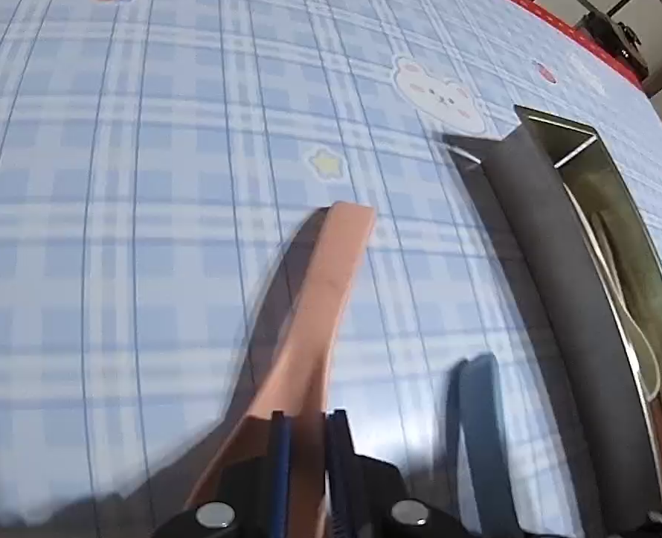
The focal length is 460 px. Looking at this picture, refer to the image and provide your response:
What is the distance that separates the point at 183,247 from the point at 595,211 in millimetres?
249

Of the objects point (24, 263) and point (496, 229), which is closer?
point (24, 263)

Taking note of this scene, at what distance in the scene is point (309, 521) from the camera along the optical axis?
0.113m

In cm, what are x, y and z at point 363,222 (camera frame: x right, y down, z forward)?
(1.2, -1.7, 17.0)

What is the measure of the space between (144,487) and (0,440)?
4.4cm

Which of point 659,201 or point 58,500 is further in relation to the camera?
point 659,201

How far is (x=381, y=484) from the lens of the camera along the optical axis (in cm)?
8.6

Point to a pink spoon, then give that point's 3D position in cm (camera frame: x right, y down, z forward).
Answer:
(315, 313), at (-0.5, 1.4, 14.7)

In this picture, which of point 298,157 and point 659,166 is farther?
point 659,166

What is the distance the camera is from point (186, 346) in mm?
131

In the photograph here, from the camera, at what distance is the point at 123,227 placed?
0.449 feet

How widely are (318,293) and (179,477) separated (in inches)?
2.87

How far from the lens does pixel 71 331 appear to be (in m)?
0.117

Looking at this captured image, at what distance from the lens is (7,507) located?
8.8 centimetres

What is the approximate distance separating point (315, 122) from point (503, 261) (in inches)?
4.34

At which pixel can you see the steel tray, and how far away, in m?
[540, 269], 0.215 m

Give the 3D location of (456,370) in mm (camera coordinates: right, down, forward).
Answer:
(50, 39, 172)

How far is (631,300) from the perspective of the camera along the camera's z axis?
0.244 metres

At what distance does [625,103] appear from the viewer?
1.577ft
